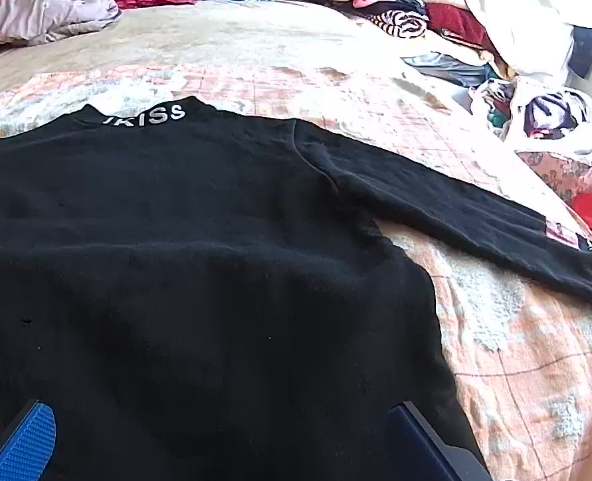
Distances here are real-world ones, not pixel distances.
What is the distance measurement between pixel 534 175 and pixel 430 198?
25.3cm

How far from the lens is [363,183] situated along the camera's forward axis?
327 mm

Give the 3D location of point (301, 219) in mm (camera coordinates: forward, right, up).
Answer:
(310, 4, 16)

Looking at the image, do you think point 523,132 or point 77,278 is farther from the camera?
point 523,132

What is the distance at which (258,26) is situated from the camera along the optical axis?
104.3 cm

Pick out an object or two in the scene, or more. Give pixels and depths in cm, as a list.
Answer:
- pale garment [38, 9]: 86.4 cm
- black long-sleeved sweater [143, 282]: 22.0 cm
- orange-and-white checked blanket [555, 387]: 22.2 cm

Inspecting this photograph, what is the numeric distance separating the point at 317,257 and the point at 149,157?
0.206 m

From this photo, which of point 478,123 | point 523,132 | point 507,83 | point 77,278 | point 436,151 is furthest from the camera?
point 507,83

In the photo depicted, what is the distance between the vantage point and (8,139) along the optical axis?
37.2 centimetres

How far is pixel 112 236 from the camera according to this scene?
0.270 m

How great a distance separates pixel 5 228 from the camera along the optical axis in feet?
0.843

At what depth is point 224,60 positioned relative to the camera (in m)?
0.707

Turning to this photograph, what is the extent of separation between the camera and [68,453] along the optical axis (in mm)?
145

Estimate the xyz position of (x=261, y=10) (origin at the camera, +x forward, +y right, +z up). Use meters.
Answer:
(1.310, -0.087, 0.834)

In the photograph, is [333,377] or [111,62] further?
[111,62]

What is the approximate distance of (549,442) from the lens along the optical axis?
0.618 feet

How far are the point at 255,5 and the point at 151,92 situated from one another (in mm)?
1149

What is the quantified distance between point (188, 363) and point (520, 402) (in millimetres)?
201
